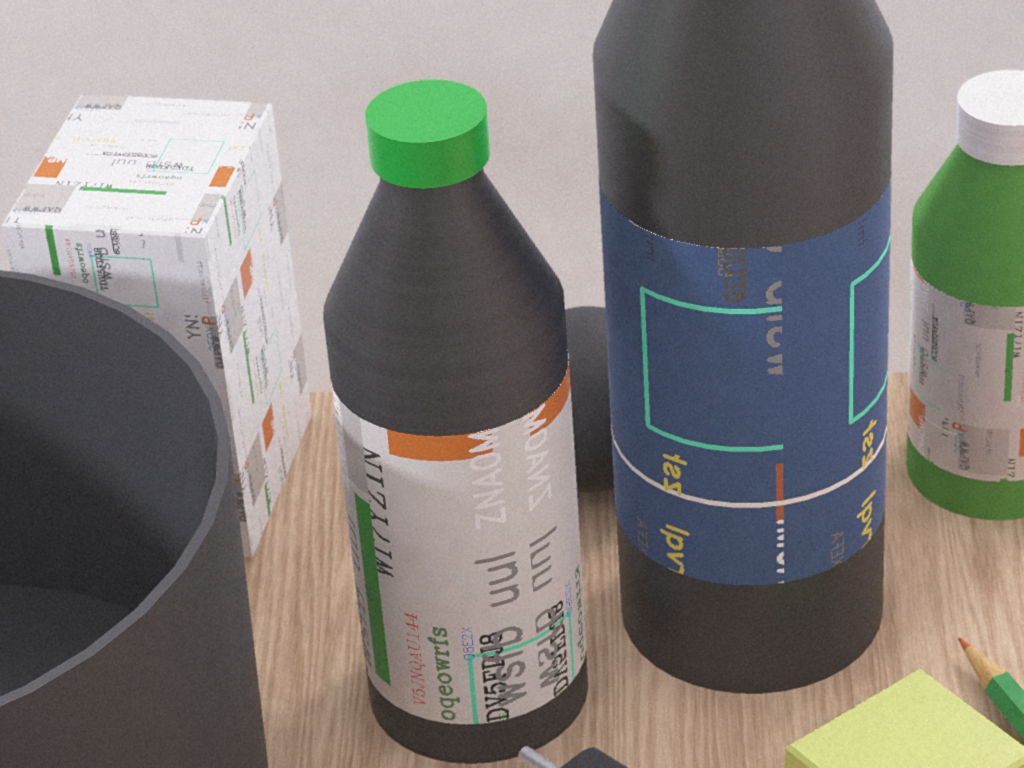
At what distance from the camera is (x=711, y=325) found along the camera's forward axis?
73.6 cm

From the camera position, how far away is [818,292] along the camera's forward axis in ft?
2.40

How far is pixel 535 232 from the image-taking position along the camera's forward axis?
1.15m

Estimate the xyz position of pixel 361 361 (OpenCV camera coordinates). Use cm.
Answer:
(-3.8, -0.6, 72.2)

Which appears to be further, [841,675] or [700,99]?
[841,675]

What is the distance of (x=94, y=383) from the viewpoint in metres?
0.80

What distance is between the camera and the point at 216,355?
2.710 ft

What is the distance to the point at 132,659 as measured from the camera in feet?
2.22

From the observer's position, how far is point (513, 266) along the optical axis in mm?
719

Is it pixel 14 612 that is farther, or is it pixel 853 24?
pixel 14 612

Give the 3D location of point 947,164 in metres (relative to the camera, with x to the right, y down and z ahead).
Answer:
(0.124, -0.063, 0.823)

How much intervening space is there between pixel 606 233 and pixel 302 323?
17.36 inches

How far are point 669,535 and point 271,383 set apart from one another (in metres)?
0.15

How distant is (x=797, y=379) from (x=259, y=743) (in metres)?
0.17

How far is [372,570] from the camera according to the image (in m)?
0.77

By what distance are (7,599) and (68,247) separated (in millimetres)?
114
